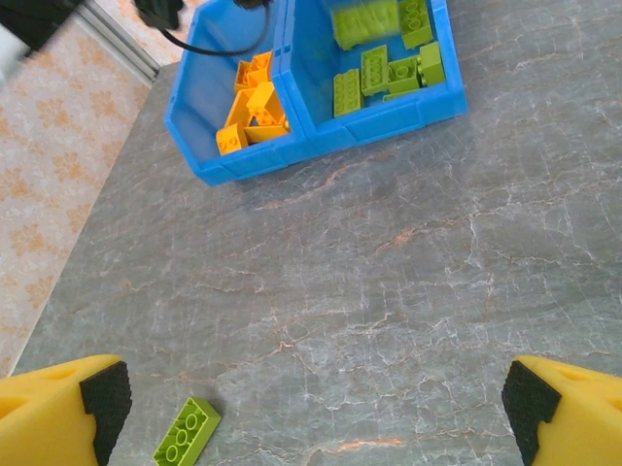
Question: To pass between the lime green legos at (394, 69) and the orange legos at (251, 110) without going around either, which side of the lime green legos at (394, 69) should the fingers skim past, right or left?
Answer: left

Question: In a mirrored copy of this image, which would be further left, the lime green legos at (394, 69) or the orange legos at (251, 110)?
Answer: the lime green legos

